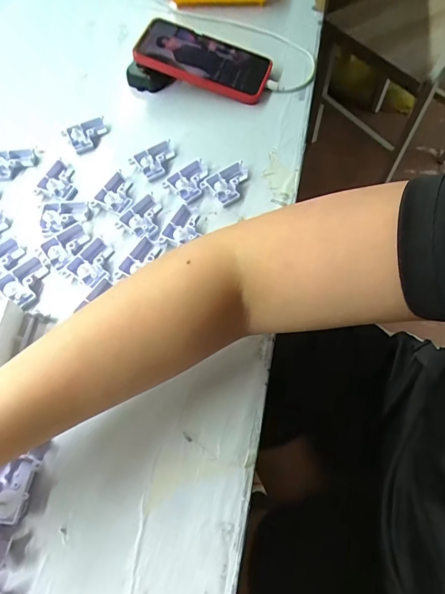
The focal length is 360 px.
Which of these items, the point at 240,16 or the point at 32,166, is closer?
the point at 32,166

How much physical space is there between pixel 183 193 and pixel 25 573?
33.5 cm

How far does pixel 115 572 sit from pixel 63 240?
0.28m

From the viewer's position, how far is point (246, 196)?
0.38m

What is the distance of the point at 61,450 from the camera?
267 mm

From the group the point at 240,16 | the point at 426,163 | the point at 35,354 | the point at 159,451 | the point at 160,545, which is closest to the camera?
the point at 35,354

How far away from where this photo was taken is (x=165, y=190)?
385 millimetres

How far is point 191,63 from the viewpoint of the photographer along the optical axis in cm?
44.1

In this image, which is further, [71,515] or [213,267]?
[71,515]

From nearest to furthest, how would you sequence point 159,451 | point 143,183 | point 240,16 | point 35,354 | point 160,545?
point 35,354
point 160,545
point 159,451
point 143,183
point 240,16

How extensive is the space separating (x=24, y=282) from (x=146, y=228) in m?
0.12

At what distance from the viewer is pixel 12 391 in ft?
0.65

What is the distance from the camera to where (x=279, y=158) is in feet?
1.29

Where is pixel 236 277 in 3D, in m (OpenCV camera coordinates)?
(0.009, -0.012, 0.214)

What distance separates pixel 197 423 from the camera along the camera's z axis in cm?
27.9

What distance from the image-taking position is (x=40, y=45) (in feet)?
1.82

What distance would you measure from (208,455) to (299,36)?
546 millimetres

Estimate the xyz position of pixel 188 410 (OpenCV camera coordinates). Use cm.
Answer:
(-2.7, 9.0, 28.5)

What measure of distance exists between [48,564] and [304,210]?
28.6 centimetres

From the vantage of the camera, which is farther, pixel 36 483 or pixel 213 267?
pixel 36 483

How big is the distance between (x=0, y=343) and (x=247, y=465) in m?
0.22

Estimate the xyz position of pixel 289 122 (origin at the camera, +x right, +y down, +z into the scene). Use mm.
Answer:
(76, -197, 408)

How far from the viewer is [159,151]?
405mm
